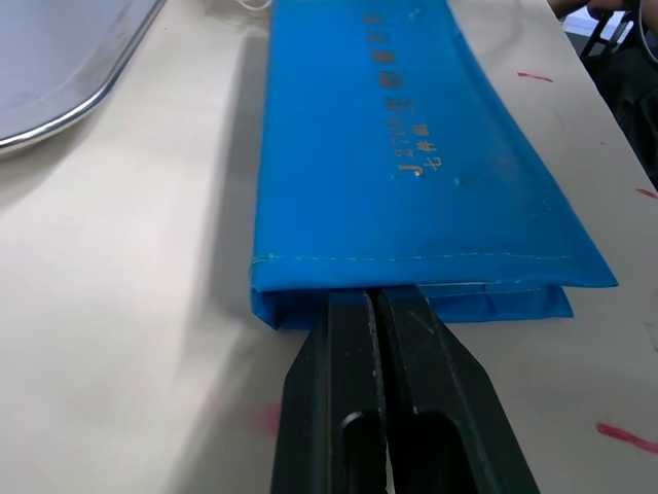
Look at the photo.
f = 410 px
Which is the far one, the spot at pixel (634, 206) or the spot at pixel (301, 395)? -> the spot at pixel (634, 206)
What's the depth to the spot at pixel (221, 170)? -> 14.8cm
What distance separates the spot at pixel (564, 211) from the camera? -> 10.5cm
Order the spot at pixel (177, 33) and the spot at pixel (281, 242) by distance to the camera: which is closest? -> the spot at pixel (281, 242)
How far off is the spot at pixel (160, 361) from whoever took this picture? -> 10.1cm
Find the real distance, not the image one, between the spot at pixel (160, 361) and the spot at pixel (177, 33). -> 18.3cm
